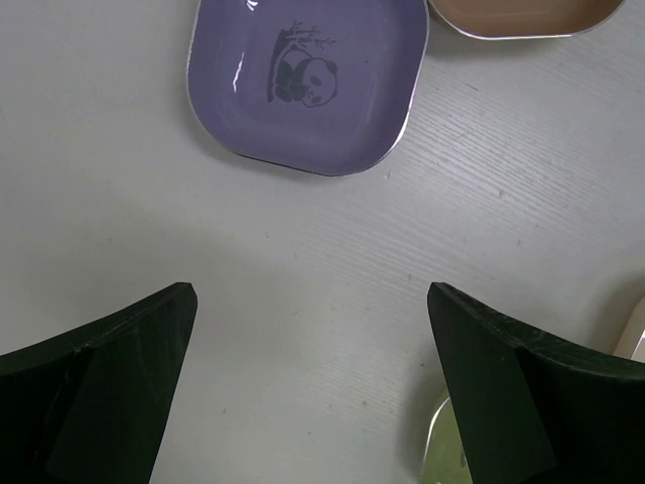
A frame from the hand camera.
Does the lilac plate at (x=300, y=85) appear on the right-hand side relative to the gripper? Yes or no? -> no
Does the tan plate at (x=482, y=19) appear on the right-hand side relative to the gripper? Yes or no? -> yes
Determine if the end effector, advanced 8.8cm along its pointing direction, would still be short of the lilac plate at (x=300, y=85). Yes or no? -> yes
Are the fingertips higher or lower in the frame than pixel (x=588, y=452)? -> higher
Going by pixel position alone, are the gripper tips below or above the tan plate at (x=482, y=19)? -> below
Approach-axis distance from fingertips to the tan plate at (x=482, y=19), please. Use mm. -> 215
